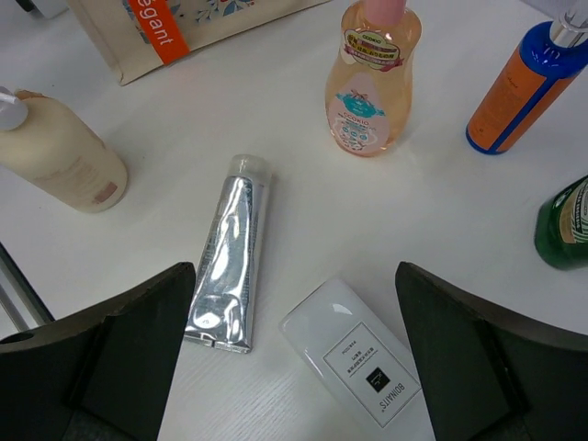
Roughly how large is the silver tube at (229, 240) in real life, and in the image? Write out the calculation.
Actual span ≈ 19.7 cm
Edge pixels: (217, 348), (239, 155)
Span in pixels = √((239 − 217)² + (348 − 155)²) = 194 px
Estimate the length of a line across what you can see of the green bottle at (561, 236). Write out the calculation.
Actual span ≈ 7.6 cm
Edge pixels: (561, 192), (561, 268)
Span in pixels = 268 − 192 = 76 px
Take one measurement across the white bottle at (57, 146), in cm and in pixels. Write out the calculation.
Actual span ≈ 7.6 cm
Edge pixels: (35, 185), (76, 115)
Span in pixels = √((76 − 35)² + (185 − 115)²) = 81 px
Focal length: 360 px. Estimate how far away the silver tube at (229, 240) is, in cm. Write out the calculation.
Depth = focal length × actual span / span in pixels = 360 × 19.7 / 194 = 36.6 cm
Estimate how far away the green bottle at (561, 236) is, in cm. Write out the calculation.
Depth = focal length × actual span / span in pixels = 360 × 7.6 / 76 = 36.0 cm
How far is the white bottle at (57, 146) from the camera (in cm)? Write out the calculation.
Depth = focal length × actual span / span in pixels = 360 × 7.6 / 81 = 33.8 cm
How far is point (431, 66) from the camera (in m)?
0.462
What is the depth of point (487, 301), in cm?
10.0
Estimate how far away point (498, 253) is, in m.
0.377
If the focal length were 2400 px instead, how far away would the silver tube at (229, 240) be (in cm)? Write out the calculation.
Depth = focal length × actual span / span in pixels = 2400 × 19.7 / 194 = 243.7 cm
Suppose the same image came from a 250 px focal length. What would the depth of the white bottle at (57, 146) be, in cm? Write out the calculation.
Depth = focal length × actual span / span in pixels = 250 × 7.6 / 81 = 23.5 cm
